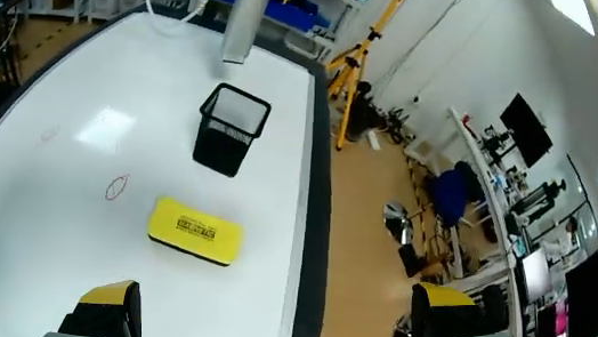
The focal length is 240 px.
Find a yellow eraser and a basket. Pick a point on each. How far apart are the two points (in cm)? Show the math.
Yellow eraser: at (185, 229), depth ≈ 25.8 cm
Basket: at (233, 114), depth ≈ 33.6 cm
Offset in the image plane ≈ 15.7 cm
Depth offset = 33.6 - 25.8 = 7.8 cm
Distance = √(offset in the image plane² + depth offset²) = √(15.7² + 7.8²) = 17.5 cm
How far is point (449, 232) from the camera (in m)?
2.02
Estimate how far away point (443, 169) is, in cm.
266.1
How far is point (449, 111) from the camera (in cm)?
178.0
